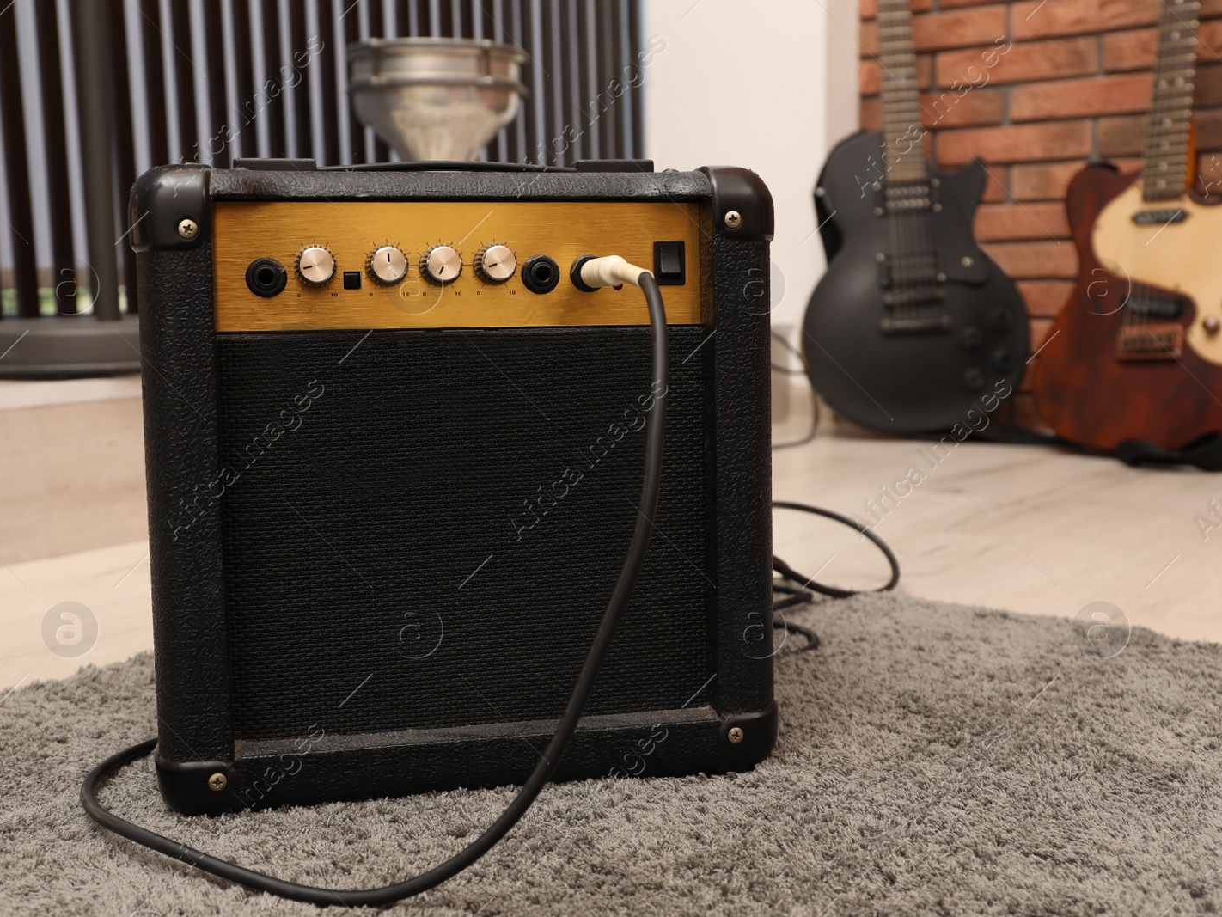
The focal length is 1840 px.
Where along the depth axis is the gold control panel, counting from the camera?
~33.3 inches
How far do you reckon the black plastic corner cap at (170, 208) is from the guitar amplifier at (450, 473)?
~6.9 inches
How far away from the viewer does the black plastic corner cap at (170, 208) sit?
~31.9 inches
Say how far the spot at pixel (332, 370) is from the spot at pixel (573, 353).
~4.5 inches
